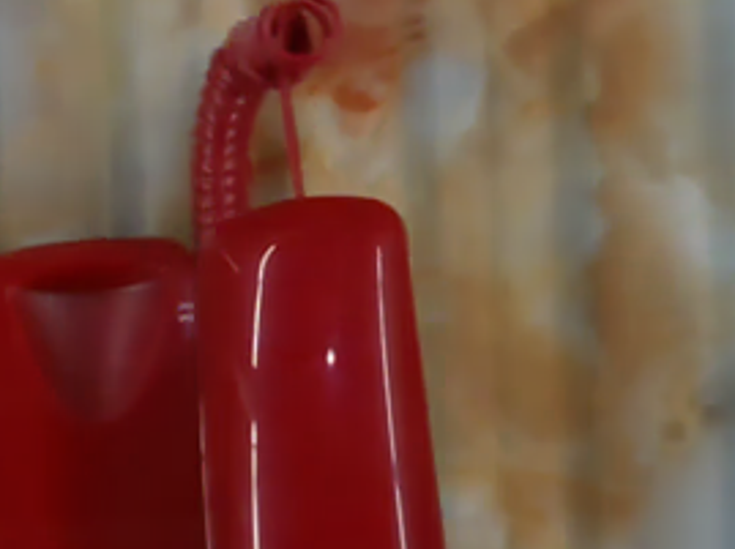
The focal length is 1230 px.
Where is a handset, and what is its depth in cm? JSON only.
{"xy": [321, 498], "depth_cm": 18.3}
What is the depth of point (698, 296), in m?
0.322
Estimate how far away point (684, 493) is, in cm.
32.1
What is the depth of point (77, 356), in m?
0.304
